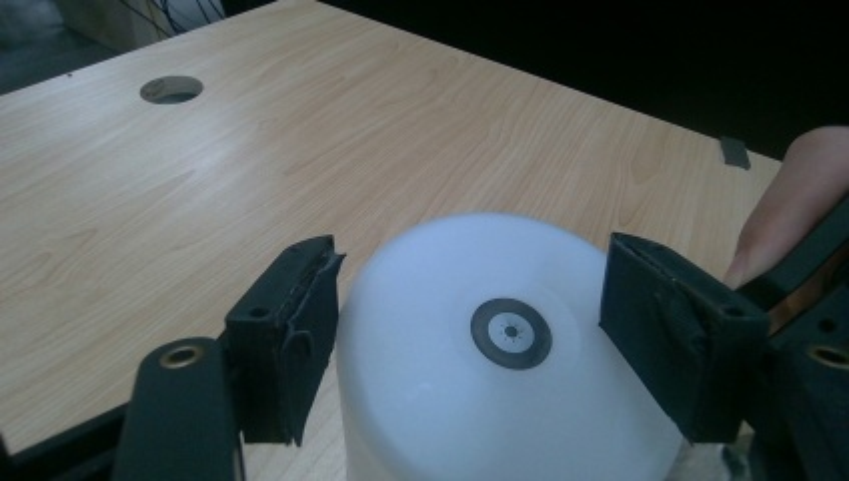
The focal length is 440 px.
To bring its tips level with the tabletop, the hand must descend 120 mm.
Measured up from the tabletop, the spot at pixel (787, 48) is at 65 mm.
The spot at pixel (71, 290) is 0 mm above the tabletop.
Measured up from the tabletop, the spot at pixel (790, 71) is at 48 mm.
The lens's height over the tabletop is 205 mm.
